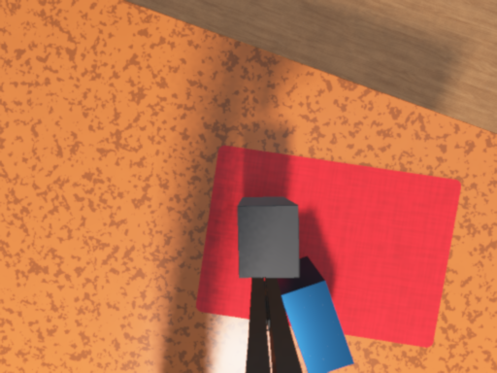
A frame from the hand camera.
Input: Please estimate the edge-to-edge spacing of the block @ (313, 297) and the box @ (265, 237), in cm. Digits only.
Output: 2.3
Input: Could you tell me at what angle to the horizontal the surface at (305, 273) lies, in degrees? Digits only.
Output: 90
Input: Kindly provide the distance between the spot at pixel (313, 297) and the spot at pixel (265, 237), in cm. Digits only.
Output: 8.6
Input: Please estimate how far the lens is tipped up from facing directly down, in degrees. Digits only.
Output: 2
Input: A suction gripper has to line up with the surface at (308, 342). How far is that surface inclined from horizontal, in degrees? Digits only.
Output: 0
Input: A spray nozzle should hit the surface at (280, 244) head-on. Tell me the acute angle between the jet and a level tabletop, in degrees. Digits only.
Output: 90
